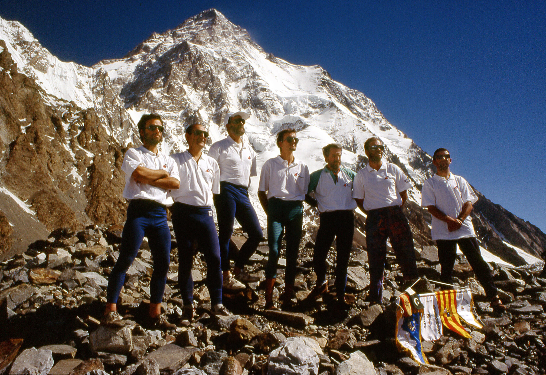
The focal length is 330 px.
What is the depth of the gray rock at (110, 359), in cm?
301.0
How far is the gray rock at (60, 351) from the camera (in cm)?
305.1
